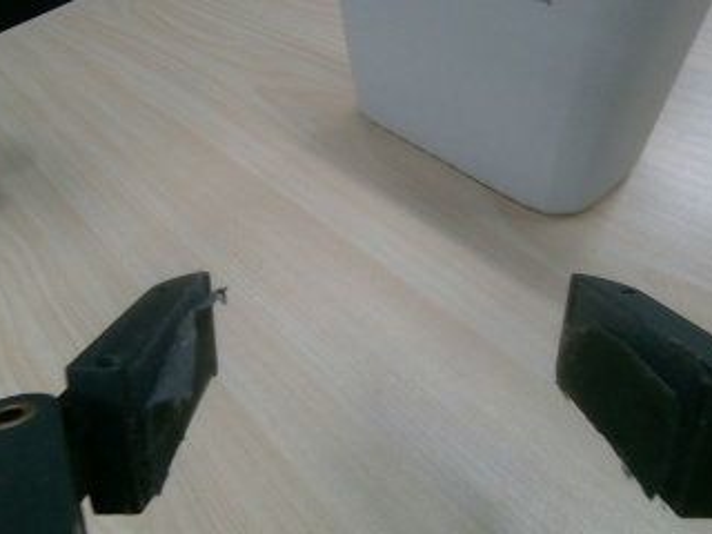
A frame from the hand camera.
Checking: how far is the holder @ (528,90) from my camera right now? about 0.174 m
Estimate, in the real 3D scene, the distance from point (388,27) to the holder @ (528,90). about 0.068 m
How far from point (706,154) is point (337,475)? about 0.216 m
So how far is point (14,99) from point (103,461)? about 0.380 m
Is point (706,154) further back in the scene than point (103,461)? Answer yes or no. yes
Given point (14,99) and point (388,27), return the one closer to the camera. point (388,27)
